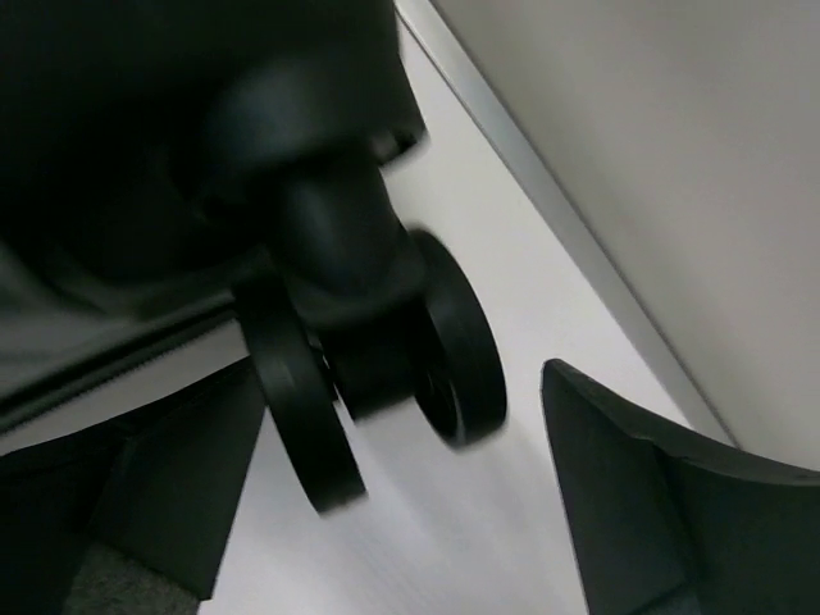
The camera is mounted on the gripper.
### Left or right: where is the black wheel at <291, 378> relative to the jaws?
left

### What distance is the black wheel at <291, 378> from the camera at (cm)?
8.7

